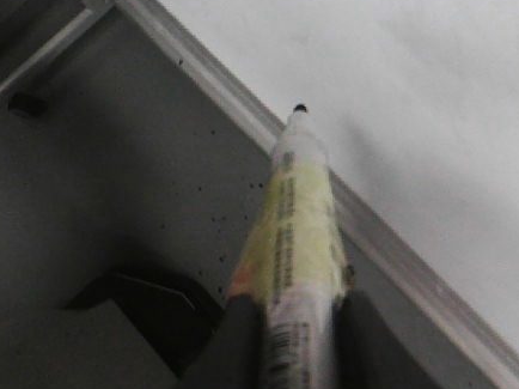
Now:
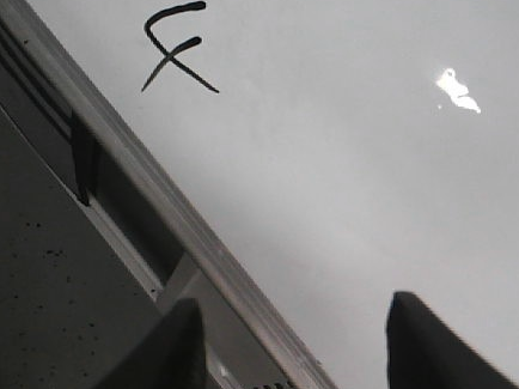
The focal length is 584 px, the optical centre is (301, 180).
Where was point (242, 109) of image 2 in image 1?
[441, 106]
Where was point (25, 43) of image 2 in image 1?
[180, 64]
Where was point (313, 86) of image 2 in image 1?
out of view
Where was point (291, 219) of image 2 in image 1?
out of view
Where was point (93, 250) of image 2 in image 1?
hidden
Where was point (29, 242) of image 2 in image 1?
[255, 203]
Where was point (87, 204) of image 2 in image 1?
hidden
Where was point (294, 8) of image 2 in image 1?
out of view
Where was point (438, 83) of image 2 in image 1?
out of view
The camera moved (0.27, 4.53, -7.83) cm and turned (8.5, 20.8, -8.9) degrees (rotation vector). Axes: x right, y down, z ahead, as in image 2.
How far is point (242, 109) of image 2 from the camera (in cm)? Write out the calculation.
In image 1: (441, 106)
Lens distortion: small
With the camera's turn undone = (441, 106) rotated by (-8.5, -20.8, 8.9) degrees = (229, 200)
Disparity in y = 200 - 109 = 91 px
Pixels from centre = 200 - 180 = 20 px
Depth = (focal length * move down - pixels from centre * move ahead) / disparity = (584 * 4.53 - 20 * (-7.83)) / 91 = (2645.52 - (-156.6)) / 91 = 2802.12 / 91 = 30.8 cm
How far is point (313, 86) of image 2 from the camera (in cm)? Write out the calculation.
In image 1: out of view, so can't triangulate
Depth by eye ≈ 29.1 cm
